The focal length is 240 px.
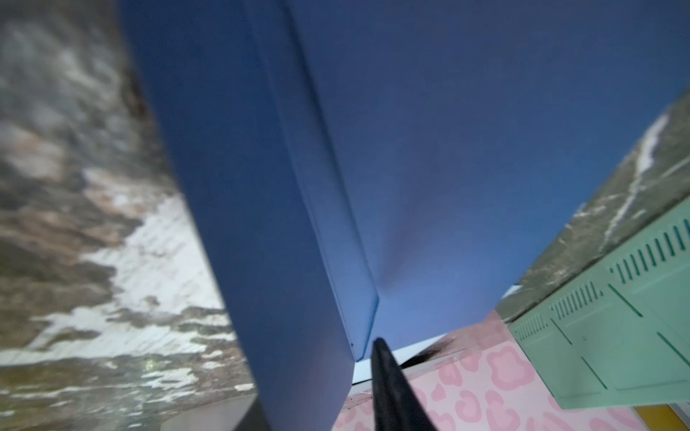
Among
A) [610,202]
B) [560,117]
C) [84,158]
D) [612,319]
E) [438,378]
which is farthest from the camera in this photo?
[438,378]

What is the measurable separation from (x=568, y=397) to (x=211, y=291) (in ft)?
1.232

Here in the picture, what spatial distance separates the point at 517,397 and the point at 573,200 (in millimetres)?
656

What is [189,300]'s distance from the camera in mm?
80

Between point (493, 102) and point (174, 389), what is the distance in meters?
0.199

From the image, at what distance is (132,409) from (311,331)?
0.527 ft

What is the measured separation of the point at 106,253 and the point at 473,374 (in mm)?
746

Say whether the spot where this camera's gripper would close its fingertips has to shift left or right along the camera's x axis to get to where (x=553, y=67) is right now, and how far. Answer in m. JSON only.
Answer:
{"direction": "right", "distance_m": 0.047}

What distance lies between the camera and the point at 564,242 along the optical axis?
14.2 centimetres

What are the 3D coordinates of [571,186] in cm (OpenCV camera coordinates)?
(8.8, -1.0, 9.0)

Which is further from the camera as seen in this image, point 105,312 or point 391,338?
point 391,338

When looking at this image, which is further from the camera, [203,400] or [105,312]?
[203,400]

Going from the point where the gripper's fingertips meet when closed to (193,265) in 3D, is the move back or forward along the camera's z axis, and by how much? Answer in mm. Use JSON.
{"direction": "back", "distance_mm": 27}

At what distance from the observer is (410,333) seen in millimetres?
167

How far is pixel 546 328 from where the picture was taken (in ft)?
0.859

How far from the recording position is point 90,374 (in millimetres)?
100

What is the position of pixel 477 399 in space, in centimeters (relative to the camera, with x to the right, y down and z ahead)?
(33.0, 40.7, 56.6)

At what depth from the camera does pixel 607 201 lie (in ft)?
0.376

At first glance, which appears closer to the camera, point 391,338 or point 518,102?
point 518,102

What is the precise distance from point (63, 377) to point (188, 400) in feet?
0.311

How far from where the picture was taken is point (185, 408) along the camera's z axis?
0.183 meters

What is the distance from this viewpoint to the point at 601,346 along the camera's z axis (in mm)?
209

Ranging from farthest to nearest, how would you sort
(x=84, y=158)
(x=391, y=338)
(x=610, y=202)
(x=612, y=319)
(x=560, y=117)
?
(x=612, y=319)
(x=391, y=338)
(x=610, y=202)
(x=560, y=117)
(x=84, y=158)

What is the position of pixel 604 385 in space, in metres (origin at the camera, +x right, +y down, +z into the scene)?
(0.241, 0.144, 0.217)

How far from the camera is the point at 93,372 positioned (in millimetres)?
99

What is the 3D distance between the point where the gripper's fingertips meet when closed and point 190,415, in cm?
17.3

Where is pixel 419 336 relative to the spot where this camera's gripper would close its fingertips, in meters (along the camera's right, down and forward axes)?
(0.062, 0.034, 0.085)
